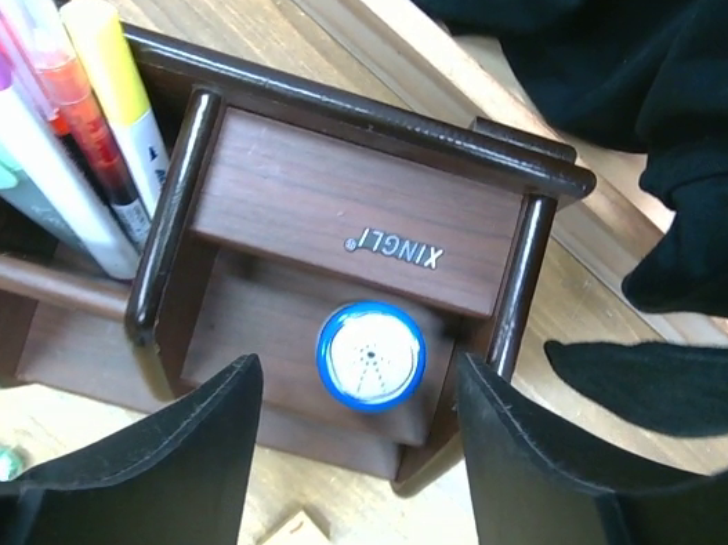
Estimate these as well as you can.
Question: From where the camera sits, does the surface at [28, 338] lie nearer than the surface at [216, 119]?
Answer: nope

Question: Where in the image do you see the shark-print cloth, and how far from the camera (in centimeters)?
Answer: There isn't a shark-print cloth in this view.

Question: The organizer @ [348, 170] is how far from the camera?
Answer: 16.2 centimetres

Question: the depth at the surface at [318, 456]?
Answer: 23.5 centimetres

